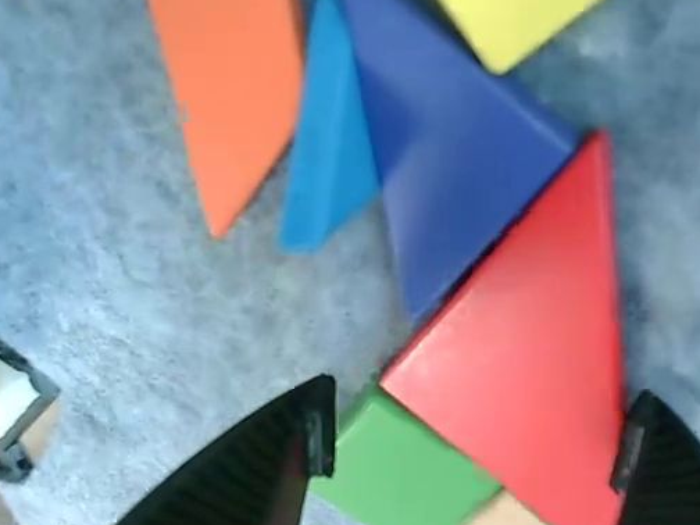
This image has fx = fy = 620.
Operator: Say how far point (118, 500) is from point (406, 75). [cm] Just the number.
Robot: 19.6
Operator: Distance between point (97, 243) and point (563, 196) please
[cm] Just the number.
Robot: 12.3
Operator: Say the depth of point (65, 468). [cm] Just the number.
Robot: 23.8
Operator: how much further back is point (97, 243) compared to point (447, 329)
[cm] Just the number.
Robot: 4.8
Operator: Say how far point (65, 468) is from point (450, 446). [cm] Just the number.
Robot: 16.8
